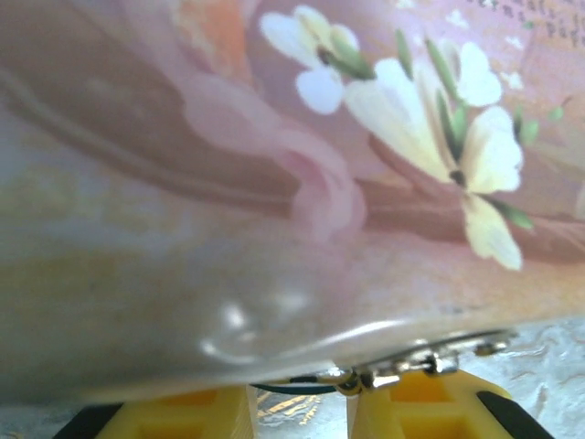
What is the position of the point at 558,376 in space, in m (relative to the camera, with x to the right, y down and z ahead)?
(0.130, 0.078, 0.177)

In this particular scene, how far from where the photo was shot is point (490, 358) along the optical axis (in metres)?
0.161

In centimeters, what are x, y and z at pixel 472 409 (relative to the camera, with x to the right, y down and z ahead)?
(2.8, 3.1, 5.7)

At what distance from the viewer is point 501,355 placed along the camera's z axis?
164 mm

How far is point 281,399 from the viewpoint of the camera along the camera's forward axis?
117 millimetres

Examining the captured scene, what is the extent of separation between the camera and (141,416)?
56 mm

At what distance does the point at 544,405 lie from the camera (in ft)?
0.550

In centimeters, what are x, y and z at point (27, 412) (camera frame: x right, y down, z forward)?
(-6.8, 4.9, 9.0)

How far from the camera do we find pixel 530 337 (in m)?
0.176

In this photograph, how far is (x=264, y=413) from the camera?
6.6cm

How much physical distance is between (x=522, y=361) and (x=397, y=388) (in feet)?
0.441

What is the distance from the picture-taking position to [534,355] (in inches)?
6.83

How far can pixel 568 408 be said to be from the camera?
174 mm
